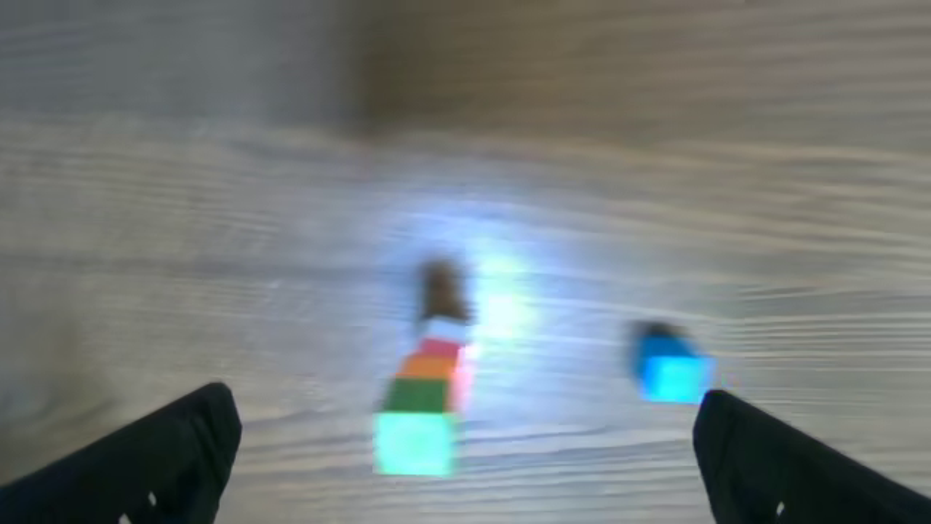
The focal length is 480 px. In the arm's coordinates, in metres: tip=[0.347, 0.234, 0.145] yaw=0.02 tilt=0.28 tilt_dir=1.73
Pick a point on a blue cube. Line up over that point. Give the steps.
Blue cube: at (669, 373)
Where the gripper would land: (480, 260)
Gap right in the picture ~ 0.098 m
Gap up in the picture ~ -0.051 m
Picture right, in the arm's axes = (cos(yaw), sin(yaw)) = (cos(0.02), sin(0.02)) = (1.000, 0.020)
Picture up, in the arm's axes = (-sin(yaw), cos(yaw)) = (-0.020, 1.000)
Move = gap right * picture right + gap up * picture up = 0.098 * (1.000, 0.020) + (-0.051) * (-0.020, 1.000) = (0.099, -0.049) m
Goal = tip + move = (0.347, 0.234) + (0.099, -0.049) = (0.446, 0.185) m
Length of the move = sqrt(0.099**2 + (-0.049)**2) = 0.110 m
Lined up already (within 0.02 m)? 0.110 >= 0.02, so no
